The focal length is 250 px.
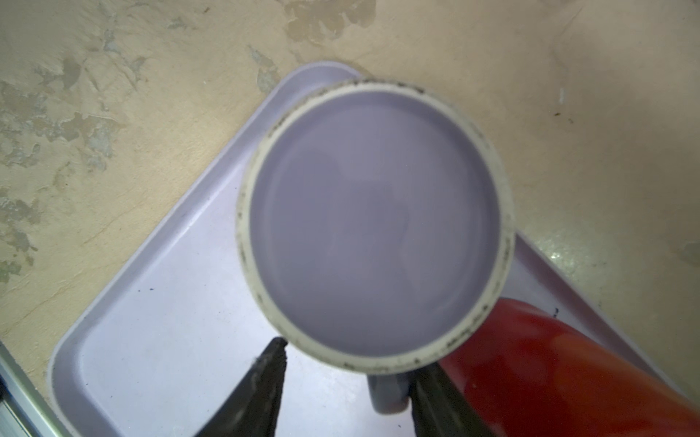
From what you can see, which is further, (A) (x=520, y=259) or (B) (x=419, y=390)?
(A) (x=520, y=259)

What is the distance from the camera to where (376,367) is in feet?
0.213

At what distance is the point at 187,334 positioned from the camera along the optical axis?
0.521ft

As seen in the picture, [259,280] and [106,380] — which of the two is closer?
[259,280]

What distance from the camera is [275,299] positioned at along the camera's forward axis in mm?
66

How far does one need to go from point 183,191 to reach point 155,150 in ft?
0.106

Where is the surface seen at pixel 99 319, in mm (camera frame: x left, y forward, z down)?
(160, 160, 63)

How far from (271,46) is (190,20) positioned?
5.8 centimetres

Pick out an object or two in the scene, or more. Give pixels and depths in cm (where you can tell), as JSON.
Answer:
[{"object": "stubby handle", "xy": [387, 393]}, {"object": "glossy red mug", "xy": [549, 374], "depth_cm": 7.7}]

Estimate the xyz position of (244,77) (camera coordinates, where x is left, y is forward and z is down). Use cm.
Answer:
(6.6, 15.9, -8.4)

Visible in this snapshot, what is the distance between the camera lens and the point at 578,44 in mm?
145

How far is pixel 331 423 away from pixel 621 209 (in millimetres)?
210

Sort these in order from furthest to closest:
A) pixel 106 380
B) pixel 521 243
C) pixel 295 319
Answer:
pixel 106 380
pixel 521 243
pixel 295 319

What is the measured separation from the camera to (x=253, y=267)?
0.067 metres

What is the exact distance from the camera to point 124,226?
165mm

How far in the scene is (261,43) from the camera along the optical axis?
0.520 feet

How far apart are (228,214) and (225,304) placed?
0.054 m

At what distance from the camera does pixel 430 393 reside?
7.0 cm
